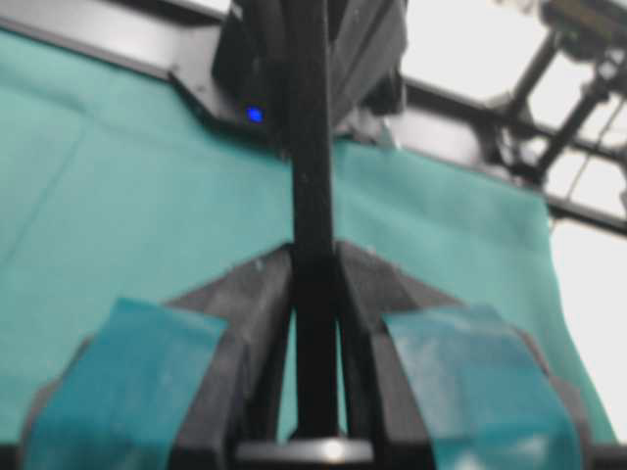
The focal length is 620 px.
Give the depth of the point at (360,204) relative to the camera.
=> The range from the camera to the point at (360,204) is 59.0cm.
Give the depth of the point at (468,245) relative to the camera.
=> The range from the camera to the point at (468,245) is 59.8cm.
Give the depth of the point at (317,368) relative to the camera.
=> The range from the camera to the point at (317,368) is 15.1cm.
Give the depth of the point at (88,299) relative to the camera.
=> The range from the camera to the point at (88,299) is 42.1cm.
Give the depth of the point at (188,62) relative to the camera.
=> The range from the camera to the point at (188,62) is 63.4cm.
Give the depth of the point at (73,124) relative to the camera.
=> The range from the camera to the point at (73,124) is 54.2cm.
